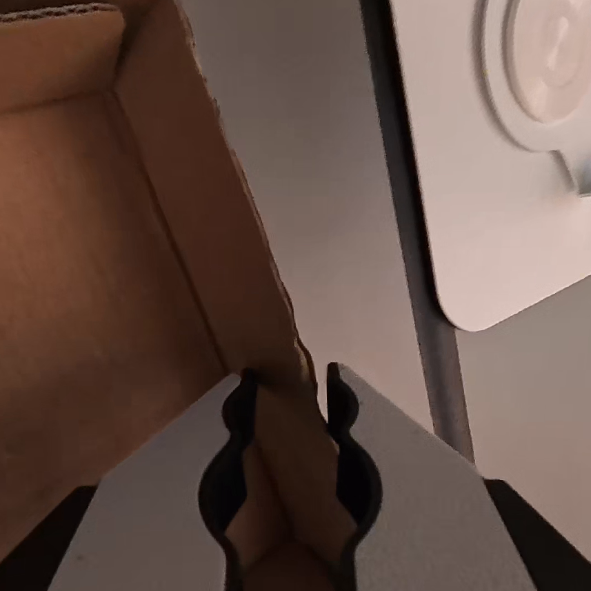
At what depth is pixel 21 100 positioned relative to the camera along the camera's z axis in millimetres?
131

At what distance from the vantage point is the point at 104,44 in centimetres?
12.7

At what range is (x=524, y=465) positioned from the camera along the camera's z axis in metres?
0.310

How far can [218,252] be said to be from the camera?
5.49 inches

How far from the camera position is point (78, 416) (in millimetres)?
138

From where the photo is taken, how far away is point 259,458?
0.533 ft

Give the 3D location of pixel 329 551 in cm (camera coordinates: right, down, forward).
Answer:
(1.0, 7.7, 15.2)

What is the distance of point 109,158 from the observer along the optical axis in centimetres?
14.5

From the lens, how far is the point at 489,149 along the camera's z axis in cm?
27.3

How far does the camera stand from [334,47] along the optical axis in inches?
9.21
